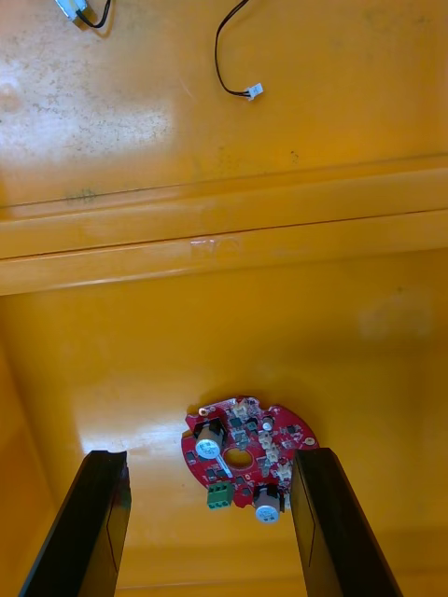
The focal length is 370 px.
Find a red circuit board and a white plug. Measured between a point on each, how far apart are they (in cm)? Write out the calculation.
Red circuit board: pixel (288, 432), depth ≈ 23.1 cm
White plug: pixel (256, 90), depth ≈ 18.2 cm
Gap in the image plane ≈ 19.2 cm
Depth gap = 23.1 - 18.2 = 4.9 cm
Straight-line distance = √(gap in the image plane² + depth gap²) = √(19.2² + 4.9²) = 19.8 cm
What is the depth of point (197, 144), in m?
0.195
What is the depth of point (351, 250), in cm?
14.4
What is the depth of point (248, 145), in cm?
19.4
